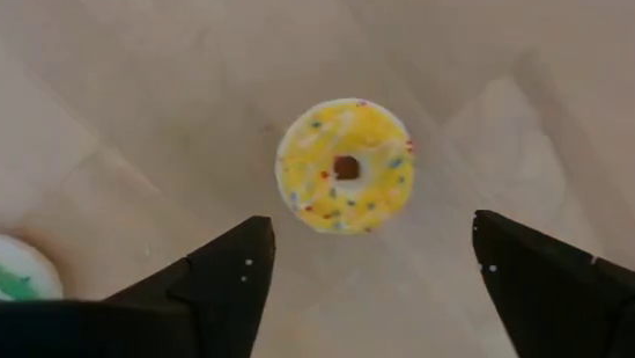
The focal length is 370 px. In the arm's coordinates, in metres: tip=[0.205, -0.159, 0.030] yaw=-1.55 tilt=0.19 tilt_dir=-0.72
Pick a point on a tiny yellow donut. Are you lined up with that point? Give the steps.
Tiny yellow donut: pixel (346, 167)
Where the gripper would land: (362, 202)
Offset right in the picture ≈ -0.005 m
Offset up in the picture ≈ 0.012 m
Picture right, in the arm's axes = (cos(yaw), sin(yaw)) = (cos(-1.55), sin(-1.55)) = (0.021, -1.000)
Picture up, in the arm's axes = (-sin(yaw), cos(yaw)) = (1.000, 0.021)
Move = offset right × picture right + offset up × picture up = -0.005 × (0.021, -1.000) + 0.012 × (1.000, 0.021) = (0.012, 0.005) m
Goal = tip + move = (0.205, -0.159) + (0.012, 0.005) = (0.217, -0.154) m
Distance to move = √(0.012² + 0.005²) = 0.013 m
Lined up (within 0.02 m)? 0.013 < 0.02, so yes
